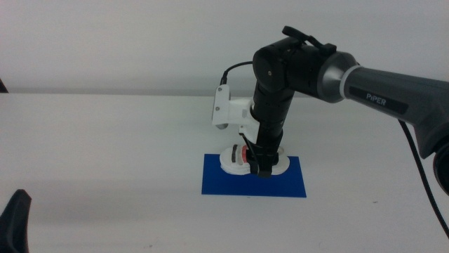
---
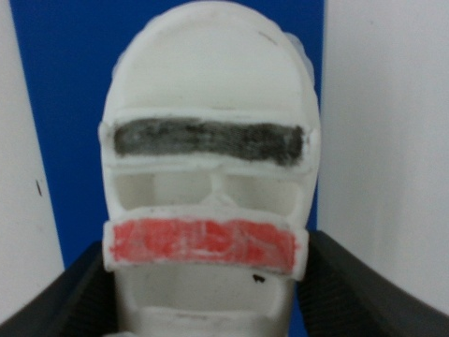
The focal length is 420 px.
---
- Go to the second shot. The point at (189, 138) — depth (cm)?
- 9.2 centimetres
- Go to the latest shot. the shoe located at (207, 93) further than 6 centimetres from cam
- yes
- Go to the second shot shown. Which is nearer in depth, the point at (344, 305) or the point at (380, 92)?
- the point at (344, 305)
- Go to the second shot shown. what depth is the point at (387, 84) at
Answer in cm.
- 16.7 centimetres
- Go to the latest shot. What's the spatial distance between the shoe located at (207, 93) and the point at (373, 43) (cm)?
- 9.3 centimetres
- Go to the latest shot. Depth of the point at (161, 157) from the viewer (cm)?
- 9.3 centimetres
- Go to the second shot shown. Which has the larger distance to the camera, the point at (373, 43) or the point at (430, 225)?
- the point at (430, 225)
